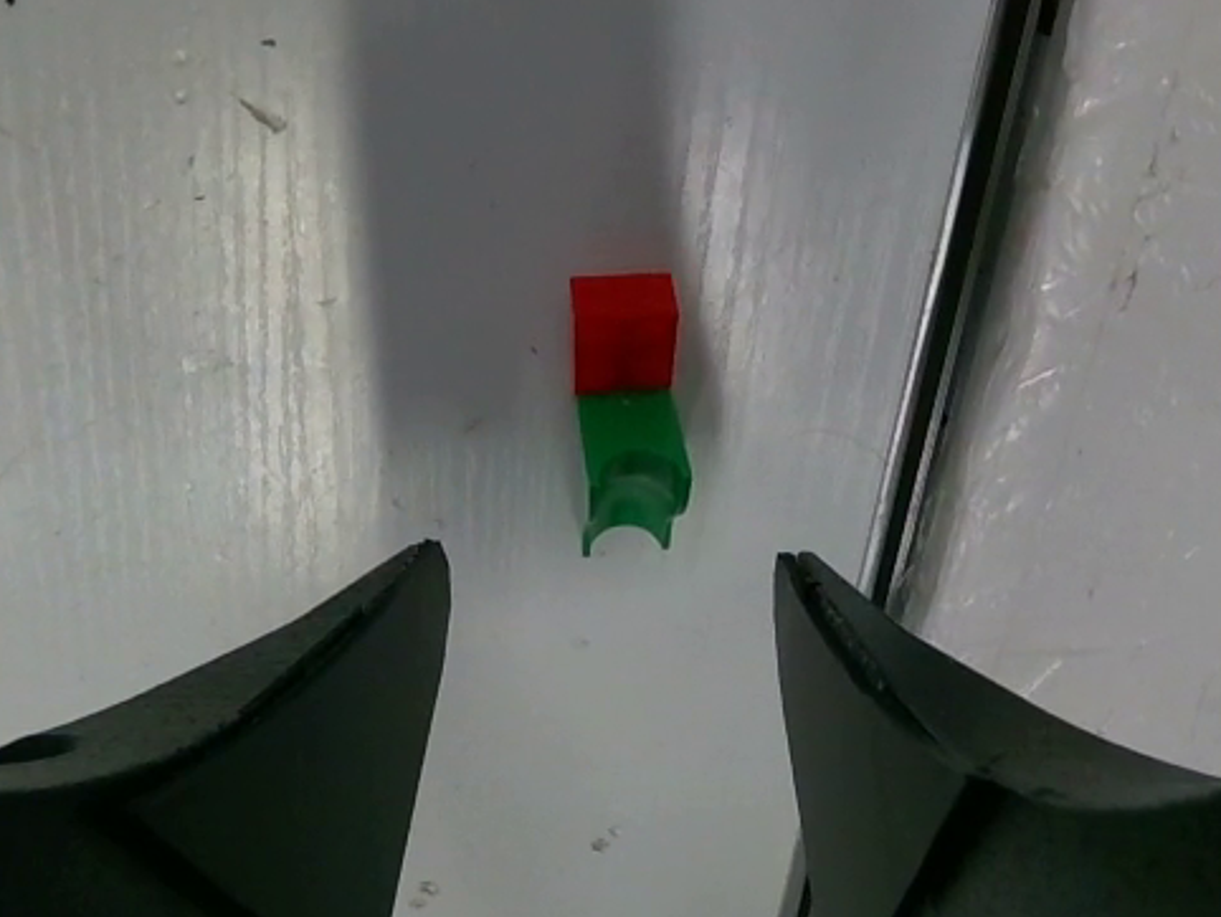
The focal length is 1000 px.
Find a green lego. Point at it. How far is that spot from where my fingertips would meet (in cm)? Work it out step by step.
Where the fingertips would meet: pixel (608, 565), depth ≈ 14.9 cm
Green lego: pixel (637, 464), depth ≈ 15.4 cm
Ahead = object depth - fingertip depth = 15.4 - 14.9 = 0.5 cm
Right of the fingertips ≈ 0.4 cm
Down from the fingertips ≈ -1.5 cm
Straight-line distance = √(ahead² + right² + down²) = √(0.5² + 0.4² + (-1.5)²) = 1.6 cm
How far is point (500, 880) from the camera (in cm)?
22.0
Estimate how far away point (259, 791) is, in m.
0.080
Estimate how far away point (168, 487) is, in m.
0.169
